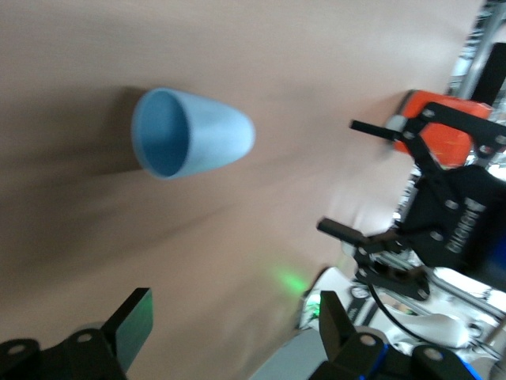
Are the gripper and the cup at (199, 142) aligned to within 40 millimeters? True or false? false
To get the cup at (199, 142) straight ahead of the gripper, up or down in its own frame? up
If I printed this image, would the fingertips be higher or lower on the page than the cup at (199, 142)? lower
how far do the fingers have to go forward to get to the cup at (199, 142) 8.4 centimeters
